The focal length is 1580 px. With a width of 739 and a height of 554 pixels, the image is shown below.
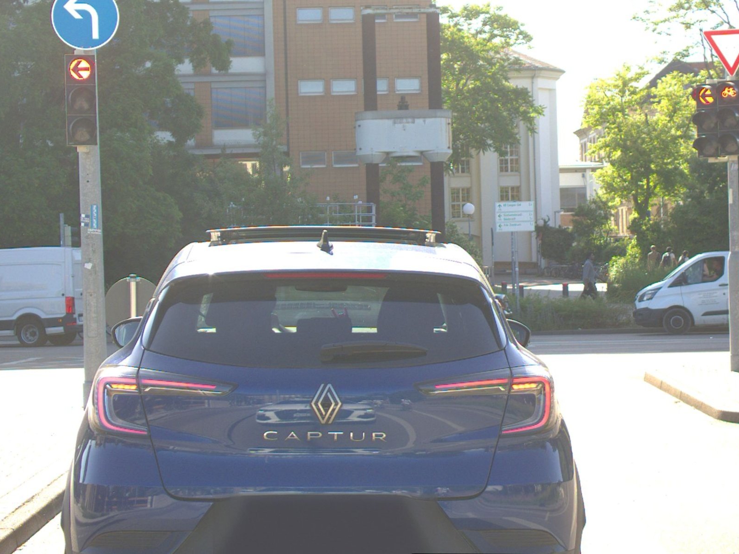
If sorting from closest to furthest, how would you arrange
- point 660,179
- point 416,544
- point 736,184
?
point 416,544
point 736,184
point 660,179

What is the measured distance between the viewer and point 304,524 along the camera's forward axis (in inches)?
199

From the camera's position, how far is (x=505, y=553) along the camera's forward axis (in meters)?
4.99

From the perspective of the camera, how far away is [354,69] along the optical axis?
79860 mm

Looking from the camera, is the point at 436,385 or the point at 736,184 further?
the point at 736,184

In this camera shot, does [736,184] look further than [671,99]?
No

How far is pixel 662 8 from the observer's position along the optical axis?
224 ft

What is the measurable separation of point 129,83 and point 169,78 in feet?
4.68

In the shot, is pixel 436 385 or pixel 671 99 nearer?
pixel 436 385

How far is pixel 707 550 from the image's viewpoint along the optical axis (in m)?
8.03

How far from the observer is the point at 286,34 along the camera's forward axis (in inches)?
3137

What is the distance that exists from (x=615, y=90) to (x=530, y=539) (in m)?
75.5

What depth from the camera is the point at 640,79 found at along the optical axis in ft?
258

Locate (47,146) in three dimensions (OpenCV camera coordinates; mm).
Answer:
(-10752, -4335, 52871)

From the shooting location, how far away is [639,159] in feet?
251

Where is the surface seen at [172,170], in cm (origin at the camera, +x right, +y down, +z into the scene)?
(-785, -424, 6317)

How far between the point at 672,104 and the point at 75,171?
122 ft

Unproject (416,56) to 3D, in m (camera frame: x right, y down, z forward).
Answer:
(2.38, -11.08, 79.89)

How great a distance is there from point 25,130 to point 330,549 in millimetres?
49888

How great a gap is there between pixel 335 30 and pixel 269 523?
249ft

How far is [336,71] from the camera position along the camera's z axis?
3141 inches

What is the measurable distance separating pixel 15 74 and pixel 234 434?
4758 cm

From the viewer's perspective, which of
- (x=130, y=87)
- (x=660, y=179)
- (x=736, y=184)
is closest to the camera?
(x=736, y=184)
